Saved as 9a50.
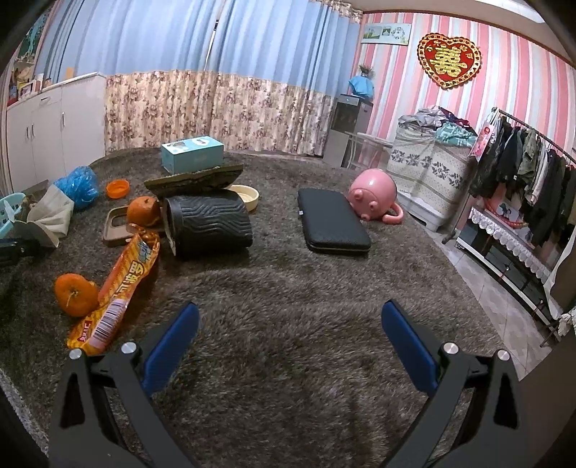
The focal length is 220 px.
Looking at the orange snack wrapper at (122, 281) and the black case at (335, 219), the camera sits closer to the orange snack wrapper.
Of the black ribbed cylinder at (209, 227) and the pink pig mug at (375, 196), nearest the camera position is the black ribbed cylinder.
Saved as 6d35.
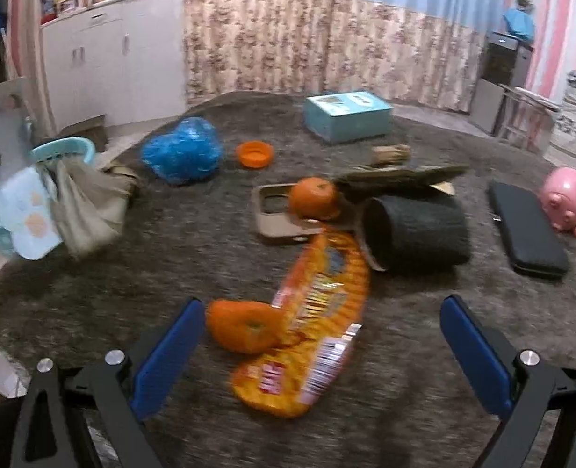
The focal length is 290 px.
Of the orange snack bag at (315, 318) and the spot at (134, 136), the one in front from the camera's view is the orange snack bag at (315, 318).
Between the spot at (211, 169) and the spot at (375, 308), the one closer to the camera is the spot at (375, 308).
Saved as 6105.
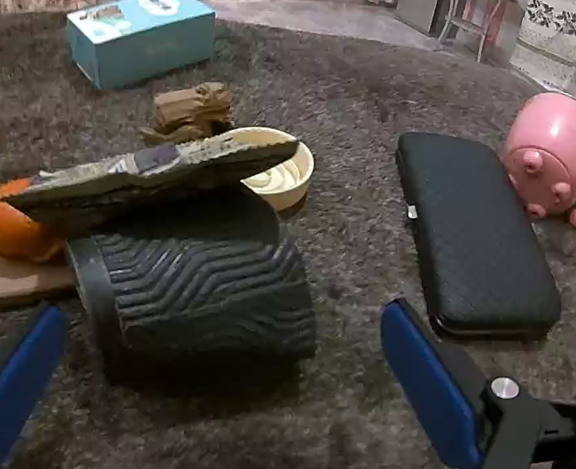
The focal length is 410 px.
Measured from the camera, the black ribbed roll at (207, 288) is 12.3cm away.
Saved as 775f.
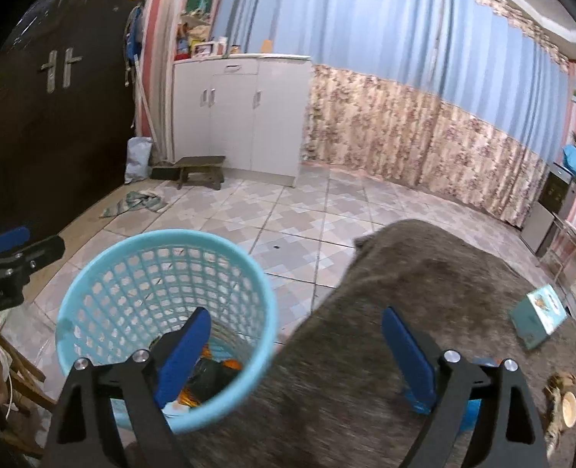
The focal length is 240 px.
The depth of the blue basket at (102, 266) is 23.6cm.
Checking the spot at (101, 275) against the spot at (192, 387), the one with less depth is the spot at (101, 275).
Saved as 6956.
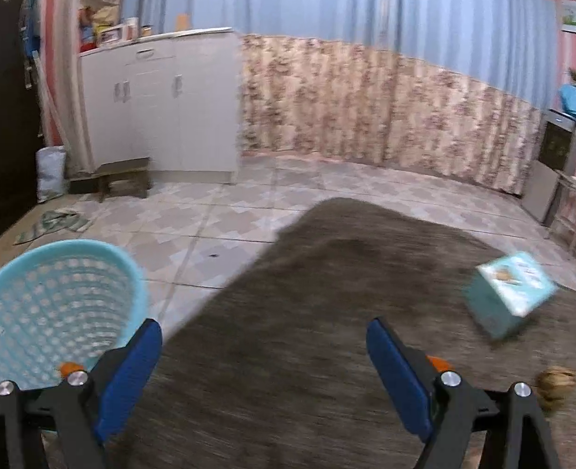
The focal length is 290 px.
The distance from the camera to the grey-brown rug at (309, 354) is 21.4cm.
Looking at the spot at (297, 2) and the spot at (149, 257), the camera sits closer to the spot at (149, 257).
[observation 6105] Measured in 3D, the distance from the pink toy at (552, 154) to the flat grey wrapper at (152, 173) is 25.3cm.
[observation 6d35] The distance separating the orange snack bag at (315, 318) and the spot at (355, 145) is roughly 28.0cm.
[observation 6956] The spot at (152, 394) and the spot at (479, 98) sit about 274.2cm from each other.
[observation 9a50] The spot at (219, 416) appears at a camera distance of 9.1cm.
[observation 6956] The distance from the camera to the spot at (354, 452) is 14.9cm.
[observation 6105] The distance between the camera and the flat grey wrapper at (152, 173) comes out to 11.8cm.
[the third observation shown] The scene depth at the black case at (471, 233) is 21.3cm.
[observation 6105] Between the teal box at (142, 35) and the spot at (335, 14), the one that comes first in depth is the teal box at (142, 35).
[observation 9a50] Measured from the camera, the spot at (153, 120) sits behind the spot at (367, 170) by 136.1cm.
